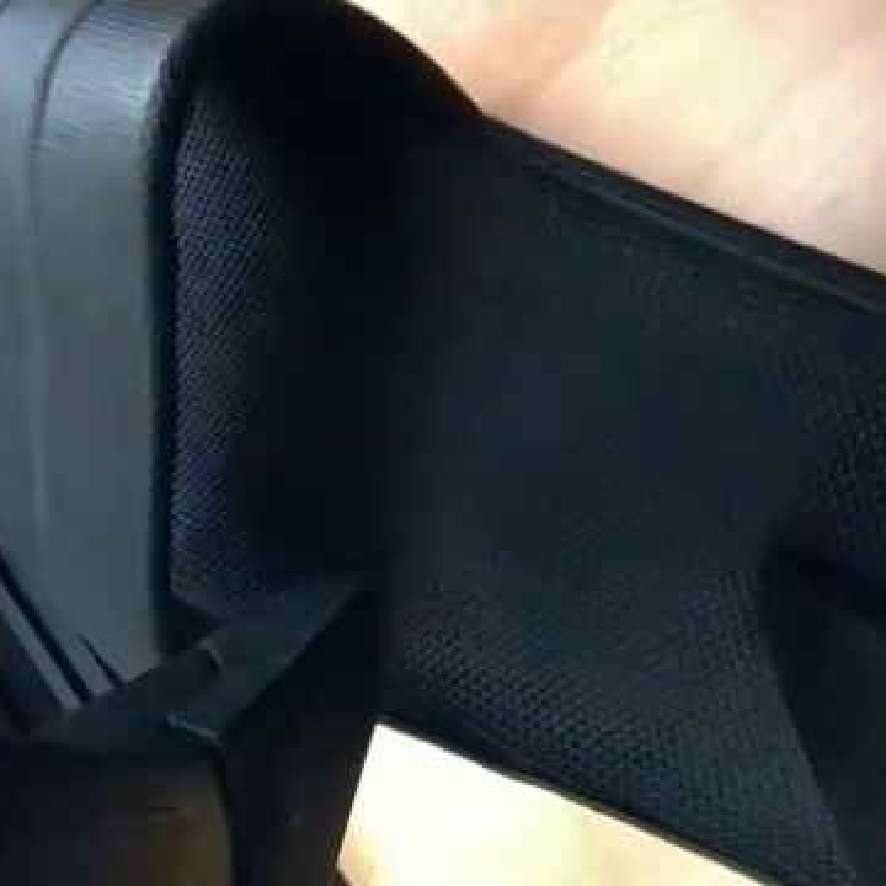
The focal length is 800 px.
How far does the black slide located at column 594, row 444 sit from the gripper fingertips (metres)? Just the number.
0.020

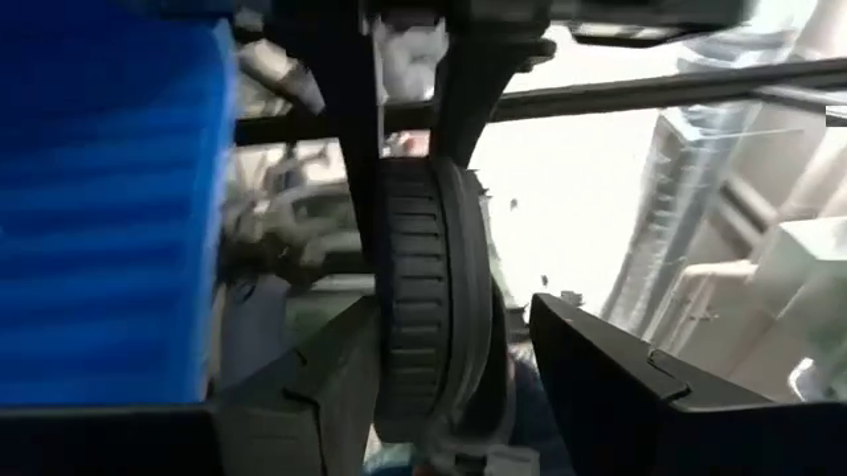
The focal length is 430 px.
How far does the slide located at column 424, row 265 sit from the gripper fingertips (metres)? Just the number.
0.017

